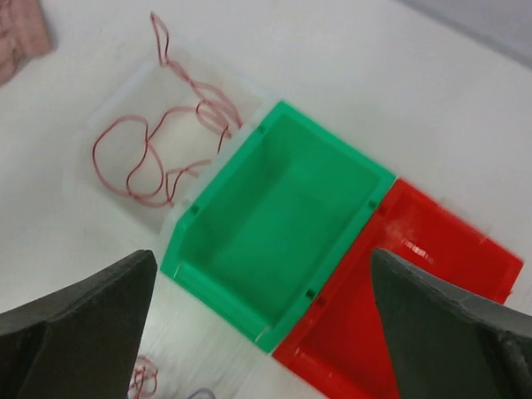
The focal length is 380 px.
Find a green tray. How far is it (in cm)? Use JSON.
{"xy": [267, 229], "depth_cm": 38.2}
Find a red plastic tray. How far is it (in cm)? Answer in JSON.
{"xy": [332, 350], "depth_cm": 35.0}
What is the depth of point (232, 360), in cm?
34.8
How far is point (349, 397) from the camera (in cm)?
30.5
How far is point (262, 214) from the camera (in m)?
0.386
